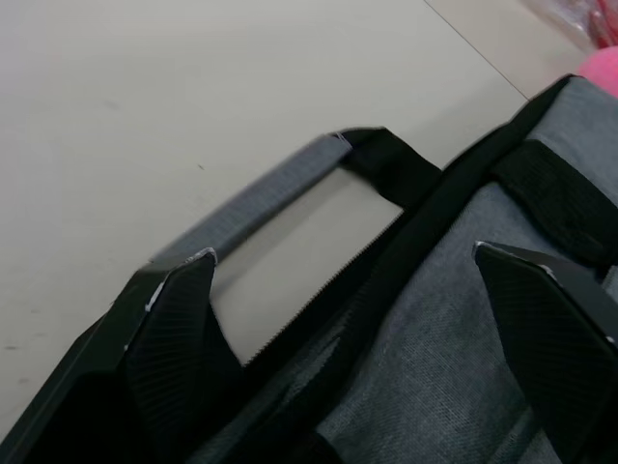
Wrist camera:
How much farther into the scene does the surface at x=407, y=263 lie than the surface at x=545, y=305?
44 millimetres

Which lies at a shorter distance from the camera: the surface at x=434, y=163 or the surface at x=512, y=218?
The surface at x=512, y=218

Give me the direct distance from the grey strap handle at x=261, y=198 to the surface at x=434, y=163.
90 millimetres

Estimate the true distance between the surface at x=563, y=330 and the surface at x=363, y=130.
130 millimetres

